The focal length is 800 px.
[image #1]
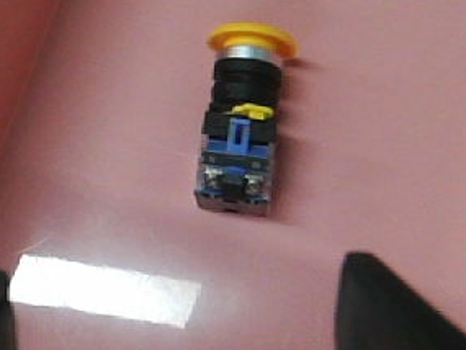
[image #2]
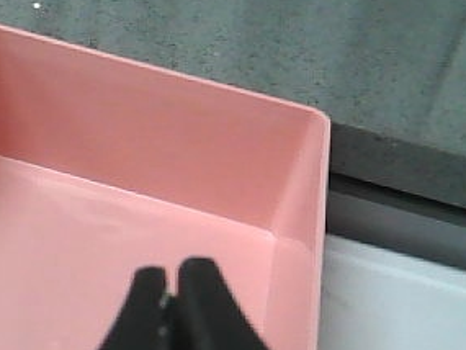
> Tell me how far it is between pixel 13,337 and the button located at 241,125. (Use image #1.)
0.216 m
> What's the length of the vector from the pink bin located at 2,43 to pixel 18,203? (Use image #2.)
0.107 m
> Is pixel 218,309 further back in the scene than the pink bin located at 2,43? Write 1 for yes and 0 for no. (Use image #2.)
0
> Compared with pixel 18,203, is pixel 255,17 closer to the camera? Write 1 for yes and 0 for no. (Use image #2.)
0
